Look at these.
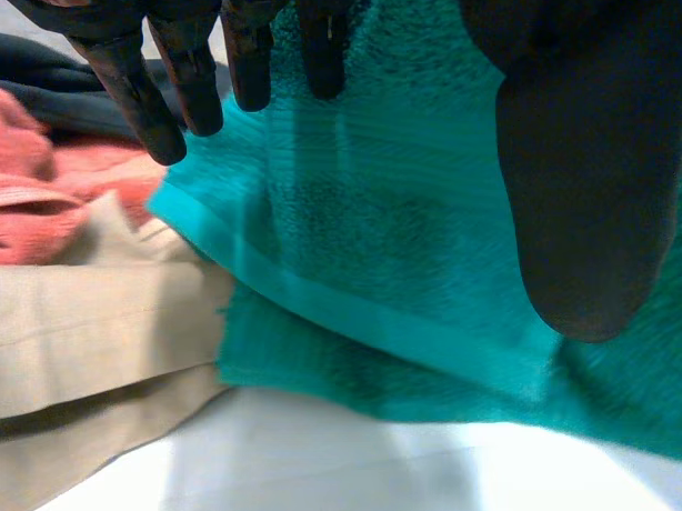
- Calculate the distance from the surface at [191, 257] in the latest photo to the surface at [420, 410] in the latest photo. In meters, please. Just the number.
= 0.133
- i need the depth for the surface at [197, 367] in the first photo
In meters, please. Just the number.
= 0.186
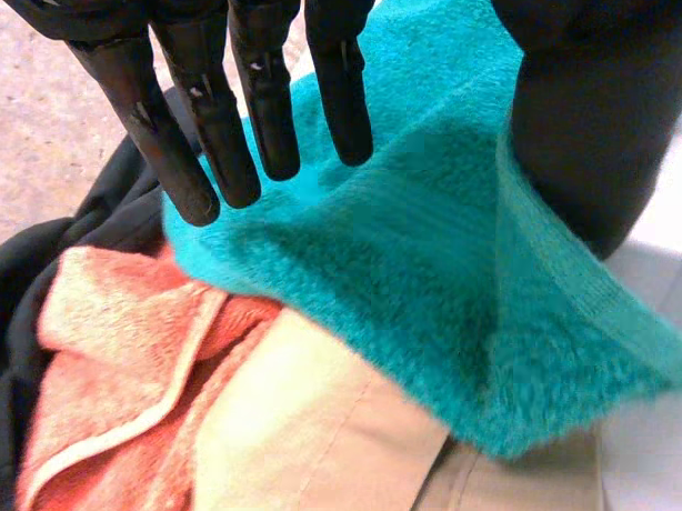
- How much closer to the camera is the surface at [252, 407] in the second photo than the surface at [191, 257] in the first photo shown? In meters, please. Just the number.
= 0.058
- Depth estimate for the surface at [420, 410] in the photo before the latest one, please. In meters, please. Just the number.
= 0.181
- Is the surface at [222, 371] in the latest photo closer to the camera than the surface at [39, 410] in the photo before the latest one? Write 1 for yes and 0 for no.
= 0
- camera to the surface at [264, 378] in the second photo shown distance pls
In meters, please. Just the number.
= 0.167
